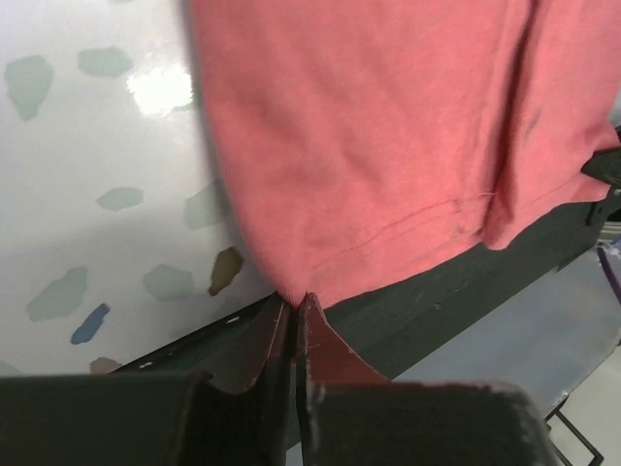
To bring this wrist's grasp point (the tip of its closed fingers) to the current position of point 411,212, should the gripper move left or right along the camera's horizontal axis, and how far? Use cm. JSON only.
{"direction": "right", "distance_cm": 5.2}

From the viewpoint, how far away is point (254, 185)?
0.405 feet

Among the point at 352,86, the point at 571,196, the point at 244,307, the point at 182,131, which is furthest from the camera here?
the point at 571,196

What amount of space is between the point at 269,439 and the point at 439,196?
0.144 metres

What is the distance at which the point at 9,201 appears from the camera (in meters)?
0.092

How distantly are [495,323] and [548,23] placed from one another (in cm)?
22.4

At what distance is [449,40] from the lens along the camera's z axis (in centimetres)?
14.3

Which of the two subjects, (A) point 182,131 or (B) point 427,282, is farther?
(B) point 427,282

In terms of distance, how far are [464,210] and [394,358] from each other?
0.102 meters

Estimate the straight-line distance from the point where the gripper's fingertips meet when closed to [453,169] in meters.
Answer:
0.096

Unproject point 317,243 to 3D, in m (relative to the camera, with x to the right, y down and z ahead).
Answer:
(0.000, 0.003, 0.151)

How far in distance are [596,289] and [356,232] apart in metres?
0.433

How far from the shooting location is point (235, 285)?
0.145m

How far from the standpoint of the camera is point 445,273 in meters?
0.224

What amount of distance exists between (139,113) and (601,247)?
42.6cm

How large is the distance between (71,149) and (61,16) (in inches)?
1.16

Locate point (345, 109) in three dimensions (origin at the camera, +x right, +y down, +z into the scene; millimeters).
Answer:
(10, -44, 132)

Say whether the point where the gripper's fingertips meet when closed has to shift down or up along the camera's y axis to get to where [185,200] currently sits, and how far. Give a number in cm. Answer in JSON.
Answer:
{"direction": "up", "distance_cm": 3.6}

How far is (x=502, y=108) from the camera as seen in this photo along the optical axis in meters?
0.177

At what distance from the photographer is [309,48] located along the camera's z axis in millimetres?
113

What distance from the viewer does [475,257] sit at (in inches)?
9.24

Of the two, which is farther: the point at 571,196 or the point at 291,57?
the point at 571,196

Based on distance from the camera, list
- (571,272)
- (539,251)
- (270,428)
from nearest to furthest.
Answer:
(270,428) < (539,251) < (571,272)

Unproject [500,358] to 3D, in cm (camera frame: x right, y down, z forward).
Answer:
(17.5, 11.7, 35.9)

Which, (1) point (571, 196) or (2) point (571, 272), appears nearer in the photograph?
(1) point (571, 196)

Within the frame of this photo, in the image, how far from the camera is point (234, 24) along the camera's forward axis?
9.9cm

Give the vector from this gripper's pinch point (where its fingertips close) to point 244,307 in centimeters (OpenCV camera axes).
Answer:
(-2.1, 0.4, 0.4)
